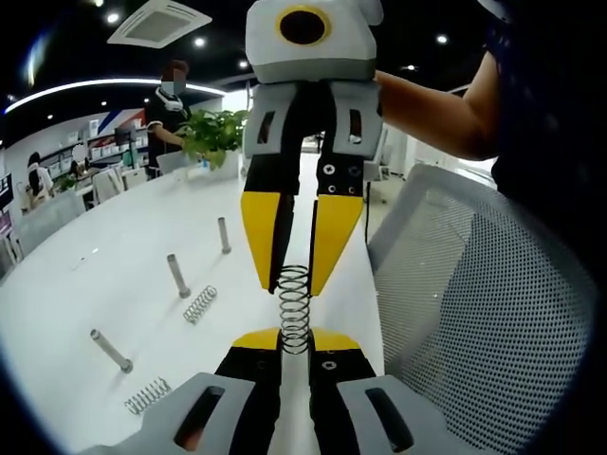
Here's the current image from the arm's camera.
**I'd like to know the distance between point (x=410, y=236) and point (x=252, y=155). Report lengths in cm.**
24.6 centimeters.

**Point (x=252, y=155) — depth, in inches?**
4.0 inches.

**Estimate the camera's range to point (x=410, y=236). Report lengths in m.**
0.258 meters.

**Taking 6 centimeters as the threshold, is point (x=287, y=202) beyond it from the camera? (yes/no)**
Yes.

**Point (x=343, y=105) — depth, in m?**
0.096 meters.

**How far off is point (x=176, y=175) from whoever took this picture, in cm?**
71.3 centimeters.

